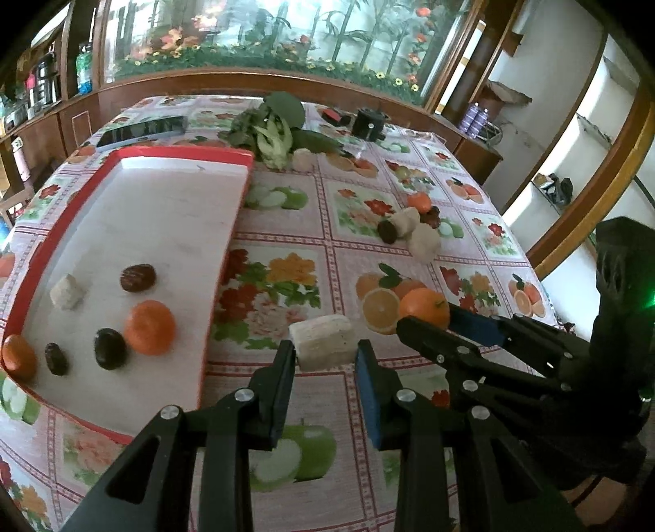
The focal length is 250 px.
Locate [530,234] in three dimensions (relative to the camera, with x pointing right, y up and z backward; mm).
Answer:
(1129, 261, -1013)

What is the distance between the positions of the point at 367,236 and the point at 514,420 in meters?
0.233

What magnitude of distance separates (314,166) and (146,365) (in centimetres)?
31.1

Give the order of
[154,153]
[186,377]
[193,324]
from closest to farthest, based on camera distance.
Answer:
[186,377]
[193,324]
[154,153]

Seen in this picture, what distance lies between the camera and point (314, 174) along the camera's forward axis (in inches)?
12.32

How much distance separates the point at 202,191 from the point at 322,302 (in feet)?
0.595

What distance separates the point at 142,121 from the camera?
0.316m

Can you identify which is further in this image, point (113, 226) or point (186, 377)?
point (113, 226)

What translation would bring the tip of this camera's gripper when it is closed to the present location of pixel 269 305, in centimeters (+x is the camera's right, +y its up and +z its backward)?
(-4.2, 1.6, -6.2)

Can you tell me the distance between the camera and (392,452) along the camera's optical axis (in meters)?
0.149

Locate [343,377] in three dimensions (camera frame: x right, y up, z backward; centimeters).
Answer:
(1.4, -7.0, -17.6)

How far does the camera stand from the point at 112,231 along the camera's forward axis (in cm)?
18.2

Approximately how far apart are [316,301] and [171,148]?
258mm

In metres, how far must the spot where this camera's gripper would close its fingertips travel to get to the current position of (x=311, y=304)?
0.076

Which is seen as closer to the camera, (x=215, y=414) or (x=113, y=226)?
(x=215, y=414)

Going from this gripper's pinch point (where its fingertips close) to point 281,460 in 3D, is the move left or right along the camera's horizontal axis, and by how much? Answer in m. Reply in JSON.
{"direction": "left", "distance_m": 0.027}

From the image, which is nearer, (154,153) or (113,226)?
(113,226)

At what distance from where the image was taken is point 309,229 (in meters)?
0.251

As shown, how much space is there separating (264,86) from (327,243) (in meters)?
1.107

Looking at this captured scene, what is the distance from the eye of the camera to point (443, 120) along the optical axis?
3.742ft

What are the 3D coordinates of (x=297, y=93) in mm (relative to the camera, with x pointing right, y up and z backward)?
(-124, 896, -943)

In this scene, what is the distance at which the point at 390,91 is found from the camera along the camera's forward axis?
3.373 ft

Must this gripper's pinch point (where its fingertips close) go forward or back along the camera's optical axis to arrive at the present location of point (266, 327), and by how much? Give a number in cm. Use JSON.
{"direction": "forward", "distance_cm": 5.2}

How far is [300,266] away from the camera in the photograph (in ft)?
0.730

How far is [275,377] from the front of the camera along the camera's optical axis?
9.0 cm

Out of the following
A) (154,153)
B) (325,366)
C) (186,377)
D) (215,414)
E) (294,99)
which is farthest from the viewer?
(294,99)

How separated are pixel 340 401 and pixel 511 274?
33.0cm
